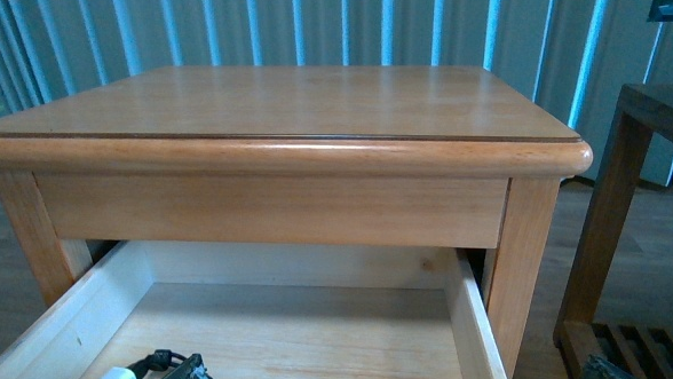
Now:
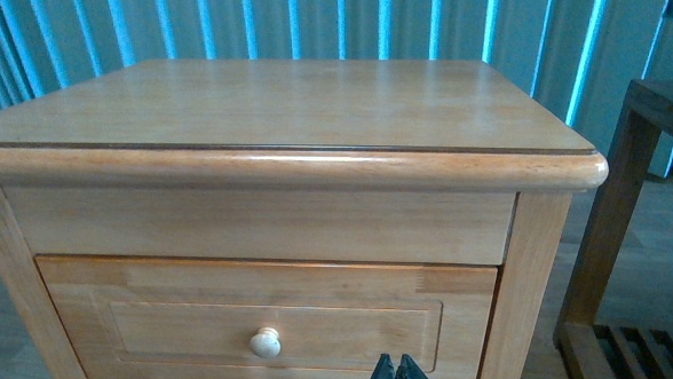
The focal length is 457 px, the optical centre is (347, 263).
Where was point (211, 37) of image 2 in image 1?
[219, 48]
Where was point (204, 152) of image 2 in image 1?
[221, 142]
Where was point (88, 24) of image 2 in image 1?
[101, 36]
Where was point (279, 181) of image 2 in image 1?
[290, 168]
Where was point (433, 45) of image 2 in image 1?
[435, 55]
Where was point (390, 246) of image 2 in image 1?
[392, 230]
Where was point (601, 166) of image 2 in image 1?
[586, 153]
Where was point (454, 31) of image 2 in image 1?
[456, 42]
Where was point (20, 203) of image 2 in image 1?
[50, 190]
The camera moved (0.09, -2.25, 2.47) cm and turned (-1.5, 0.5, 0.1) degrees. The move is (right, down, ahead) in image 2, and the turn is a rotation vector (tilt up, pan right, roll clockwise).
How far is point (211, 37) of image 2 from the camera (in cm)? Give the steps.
Match in image 1: (219, 48)
Lens distortion: small
Without the rotation = (219, 48) rotated by (1.5, -0.5, -0.1) degrees = (213, 33)
Parallax in y = 33 − 37 = -4 px, too small to triangulate
Estimated depth ≈ 140.8 cm
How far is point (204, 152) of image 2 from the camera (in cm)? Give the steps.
Match in image 1: (221, 142)
Lens distortion: small
Without the rotation = (221, 142) rotated by (1.5, -0.5, -0.1) degrees = (216, 129)
Parallax in y = 129 − 152 = -23 px
Pixels from centre = 129 − 263 = -134 px
Depth = (focal length × move down − pixels from centre × move ahead) ÷ parallax = (457 × (-2.25) − (-134) × 2.47) ÷ (-23) = (-1028.25 − (-330.98)) ÷ (-23) = -697.27 ÷ (-23) = 30.3 cm
